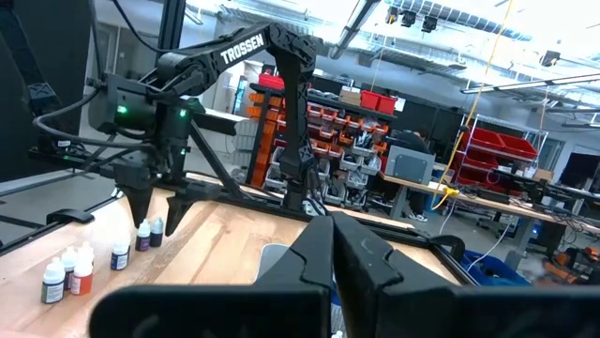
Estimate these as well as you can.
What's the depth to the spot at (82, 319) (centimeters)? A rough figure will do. 31
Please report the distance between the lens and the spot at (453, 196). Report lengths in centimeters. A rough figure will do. 230
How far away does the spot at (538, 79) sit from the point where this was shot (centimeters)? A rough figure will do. 436
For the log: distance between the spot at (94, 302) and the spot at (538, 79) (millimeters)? 5645
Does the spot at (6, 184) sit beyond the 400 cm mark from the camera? no
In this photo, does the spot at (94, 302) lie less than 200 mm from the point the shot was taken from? no
